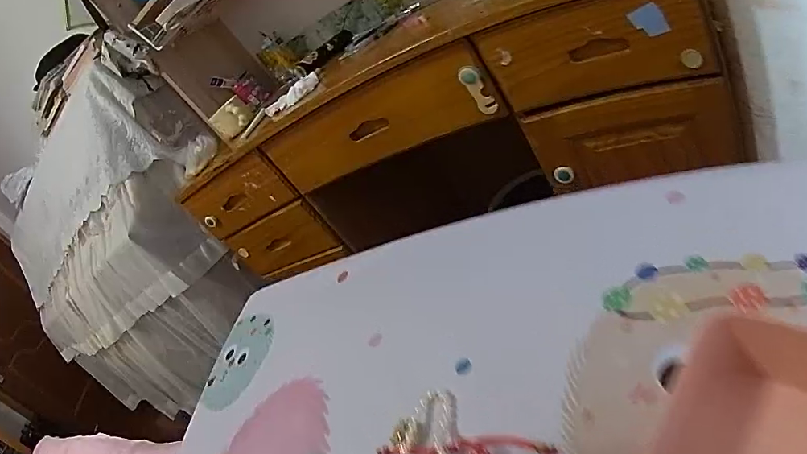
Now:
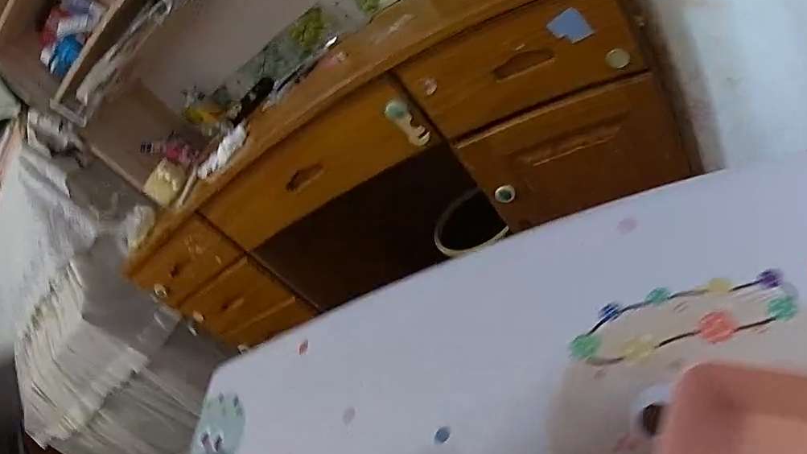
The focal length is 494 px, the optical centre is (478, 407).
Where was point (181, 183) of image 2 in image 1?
[247, 120]
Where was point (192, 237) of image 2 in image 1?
[250, 172]
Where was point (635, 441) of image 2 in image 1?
[651, 392]
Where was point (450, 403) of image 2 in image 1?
[475, 341]
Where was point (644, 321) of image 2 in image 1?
[677, 284]
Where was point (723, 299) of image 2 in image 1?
[757, 274]
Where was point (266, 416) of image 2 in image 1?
[294, 337]
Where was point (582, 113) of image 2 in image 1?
[650, 106]
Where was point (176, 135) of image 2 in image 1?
[248, 75]
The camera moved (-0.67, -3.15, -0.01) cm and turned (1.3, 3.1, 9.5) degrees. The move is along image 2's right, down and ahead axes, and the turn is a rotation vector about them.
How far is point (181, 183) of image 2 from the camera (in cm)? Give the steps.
In image 1: (247, 120)
Lens distortion: too large to triangulate
Depth by eye ≈ 89.1 cm
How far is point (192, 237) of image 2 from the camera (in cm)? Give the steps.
In image 1: (250, 172)
Lens distortion: too large to triangulate
Depth by eye ≈ 85.6 cm
